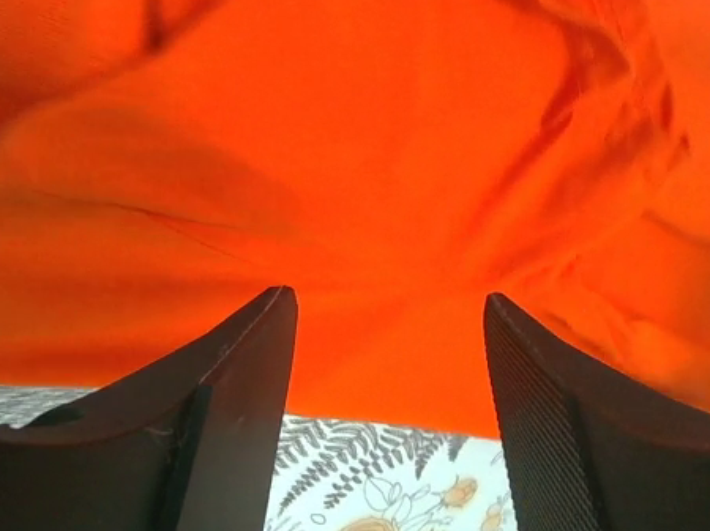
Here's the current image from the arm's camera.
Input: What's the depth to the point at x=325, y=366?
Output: About 224mm
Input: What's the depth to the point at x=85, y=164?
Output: About 156mm
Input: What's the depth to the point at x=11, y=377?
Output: About 192mm
